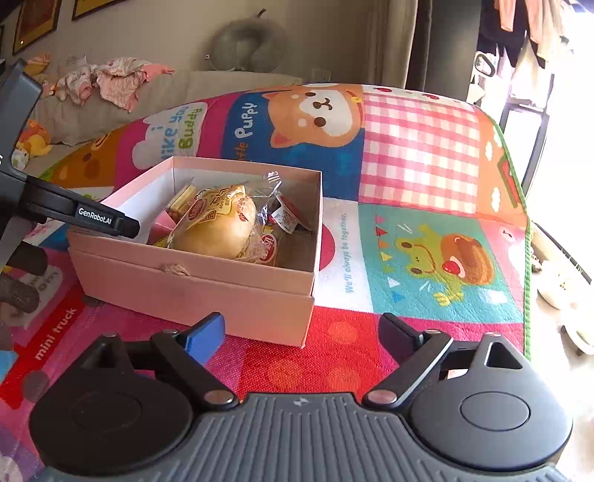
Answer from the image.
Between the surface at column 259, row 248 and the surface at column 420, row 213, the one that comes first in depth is the surface at column 259, row 248.
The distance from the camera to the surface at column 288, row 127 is 0.36 meters.
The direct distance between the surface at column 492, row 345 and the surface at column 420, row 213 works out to 0.33 meters.
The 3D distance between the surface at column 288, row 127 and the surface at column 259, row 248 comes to 0.23 meters.
